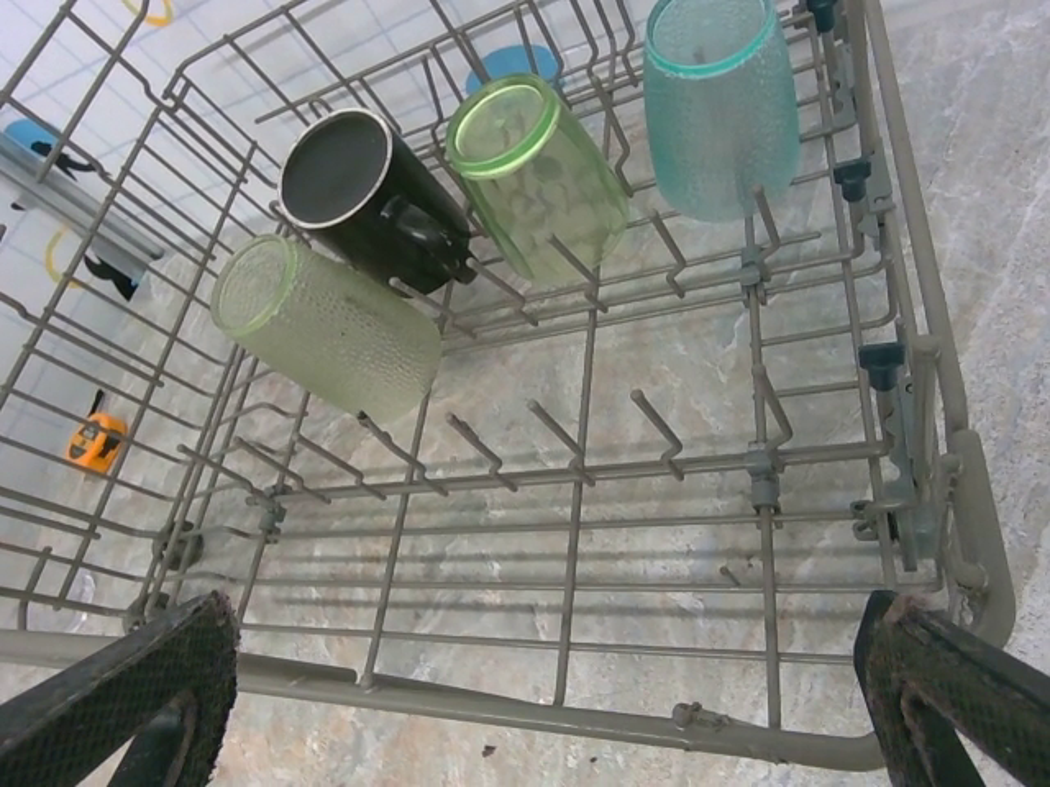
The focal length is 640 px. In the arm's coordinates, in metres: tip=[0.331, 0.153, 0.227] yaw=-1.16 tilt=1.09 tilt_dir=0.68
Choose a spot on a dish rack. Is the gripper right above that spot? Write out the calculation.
Dish rack: at (683, 574)
Spot straight below the gripper: (788, 737)
Error right in the image ≈ -0.034 m
Error up in the image ≈ 0.072 m
Image right, in the arm's axes = (cos(yaw), sin(yaw)) = (cos(-1.16), sin(-1.16)) = (0.399, -0.917)
Image up, in the arm's axes = (-sin(yaw), cos(yaw)) = (0.917, 0.399)
Move = error right * image right + error up * image up = -0.034 * (0.399, -0.917) + 0.072 * (0.917, 0.399) = (0.052, 0.060) m
New position = tip + move = (0.331, 0.153) + (0.052, 0.060) = (0.383, 0.213) m
Length of the move = sqrt(0.052^2 + 0.060^2) = 0.079 m
Lined up (within 0.02 m)? 0.079 >= 0.02, so no
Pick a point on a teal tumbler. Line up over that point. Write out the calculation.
Teal tumbler: at (719, 82)
Spot straight below the gripper: (788, 737)
Error right in the image ≈ 0.041 m, after correcting for the viewing angle (in raw pixels, the point is left of the landing spot)
Error up in the image ≈ 0.230 m
Image right, in the arm's axes = (cos(yaw), sin(yaw)) = (cos(-1.16), sin(-1.16)) = (0.399, -0.917)
Image up, in the arm's axes = (-sin(yaw), cos(yaw)) = (0.917, 0.399)
Move = error right * image right + error up * image up = 0.041 * (0.399, -0.917) + 0.230 * (0.917, 0.399) = (0.227, 0.054) m
New position = tip + move = (0.331, 0.153) + (0.227, 0.054) = (0.558, 0.207) m
Length of the move = sqrt(0.227^2 + 0.054^2) = 0.233 m
Lined up before the move (within 0.02 m)? 0.233 >= 0.02, so no
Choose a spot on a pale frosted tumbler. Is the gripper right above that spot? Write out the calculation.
Pale frosted tumbler: at (322, 323)
Spot straight below the gripper: (788, 737)
Error right in the image ≈ -0.171 m
Error up in the image ≈ 0.186 m
Image right, in the arm's axes = (cos(yaw), sin(yaw)) = (cos(-1.16), sin(-1.16)) = (0.399, -0.917)
Image up, in the arm's axes = (-sin(yaw), cos(yaw)) = (0.917, 0.399)
Move = error right * image right + error up * image up = -0.171 * (0.399, -0.917) + 0.186 * (0.917, 0.399) = (0.102, 0.231) m
New position = tip + move = (0.331, 0.153) + (0.102, 0.231) = (0.433, 0.384) m
Length of the move = sqrt(0.102^2 + 0.231^2) = 0.253 m
Lined up (within 0.02 m)? 0.253 >= 0.02, so no
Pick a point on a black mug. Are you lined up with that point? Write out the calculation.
Black mug: at (358, 192)
Spot straight below the gripper: (788, 737)
Error right in the image ≈ -0.154 m
Error up in the image ≈ 0.265 m
Image right, in the arm's axes = (cos(yaw), sin(yaw)) = (cos(-1.16), sin(-1.16)) = (0.399, -0.917)
Image up, in the arm's axes = (-sin(yaw), cos(yaw)) = (0.917, 0.399)
Move = error right * image right + error up * image up = -0.154 * (0.399, -0.917) + 0.265 * (0.917, 0.399) = (0.182, 0.247) m
New position = tip + move = (0.331, 0.153) + (0.182, 0.247) = (0.513, 0.400) m
Length of the move = sqrt(0.182^2 + 0.247^2) = 0.307 m
Lined up (within 0.02 m)? 0.307 >= 0.02, so no
